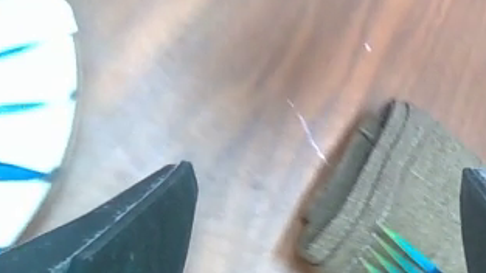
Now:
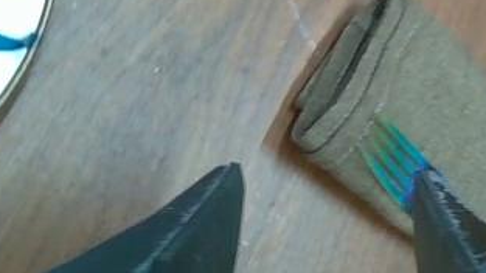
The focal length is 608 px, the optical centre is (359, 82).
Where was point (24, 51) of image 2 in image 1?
[49, 184]
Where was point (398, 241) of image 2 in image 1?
out of view
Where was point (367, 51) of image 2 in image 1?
[368, 163]
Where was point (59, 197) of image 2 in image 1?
out of view
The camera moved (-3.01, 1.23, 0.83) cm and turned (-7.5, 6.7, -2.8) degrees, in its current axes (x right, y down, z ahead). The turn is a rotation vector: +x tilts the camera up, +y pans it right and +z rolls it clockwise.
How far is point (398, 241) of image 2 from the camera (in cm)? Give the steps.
Match in image 1: out of view, so can't triangulate
Depth by eye ≈ 27.3 cm
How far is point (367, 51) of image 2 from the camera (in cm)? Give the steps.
Match in image 1: (368, 163)
Lens distortion: small
Corrected for the turn = (368, 163) rotated by (7.5, -6.7, 2.8) degrees = (295, 82)
Parallax in x = 295 - 367 = -72 px
Pixels from centre = 295 - 359 = -64 px
Depth = (focal length * move right - pixels from centre * move ahead) / parallax = (608 * (-3.01) - (-64) * 0.83) / (-72) = (-1830.08 - (-53.12)) / (-72) = -1776.96 / (-72) = 24.7 cm
